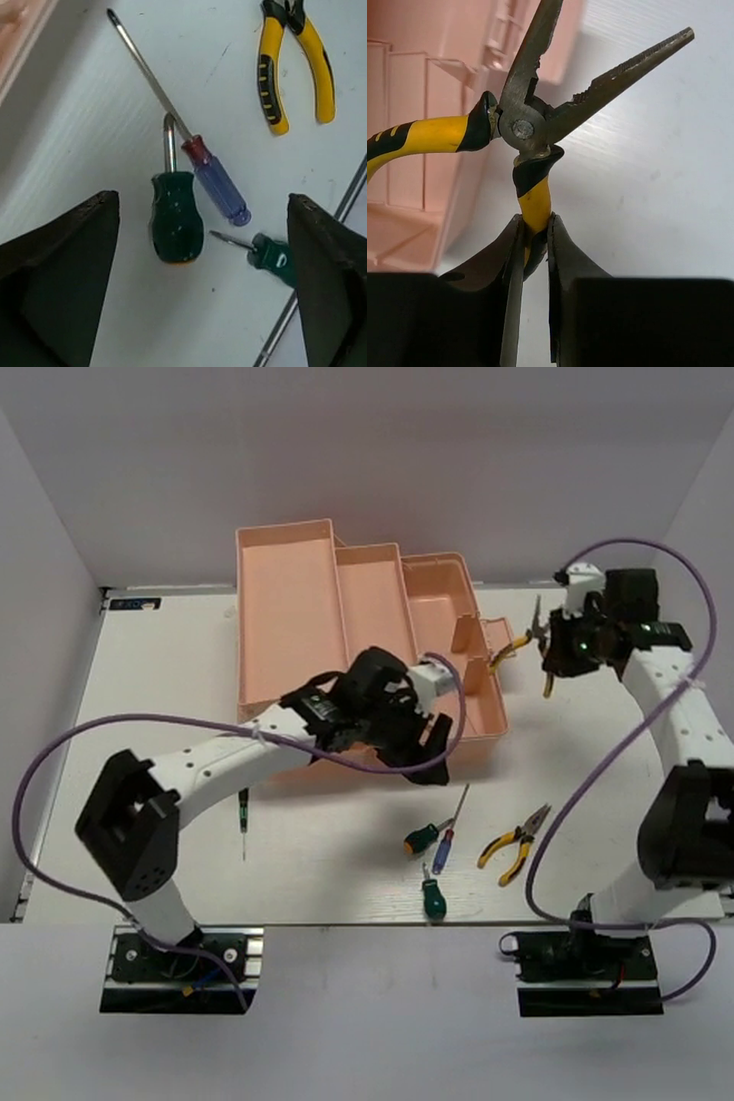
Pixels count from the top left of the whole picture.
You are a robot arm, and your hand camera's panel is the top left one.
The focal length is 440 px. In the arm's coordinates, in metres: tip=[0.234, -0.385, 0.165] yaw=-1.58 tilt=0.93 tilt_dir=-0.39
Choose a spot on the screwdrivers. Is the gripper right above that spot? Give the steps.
Screwdrivers: at (175, 216)
Going straight down, the gripper lands at: (107, 170)
Offset right in the image: about 0.038 m
Offset up in the image: about -0.030 m
Image right, in the arm's axes = (cos(yaw), sin(yaw)) = (cos(-1.58), sin(-1.58)) = (-0.009, -1.000)
Image up, in the arm's axes = (-sin(yaw), cos(yaw)) = (1.000, -0.009)
Move = offset right * image right + offset up * image up = 0.038 * (-0.009, -1.000) + (-0.030) * (1.000, -0.009) = (-0.030, -0.038) m
Target = tip + move = (0.234, -0.385) + (-0.030, -0.038) = (0.204, -0.423) m
Length of the move = sqrt((-0.030)^2 + (-0.038)^2) = 0.048 m
Lined up (within 0.02 m)? 0.048 >= 0.02, so no
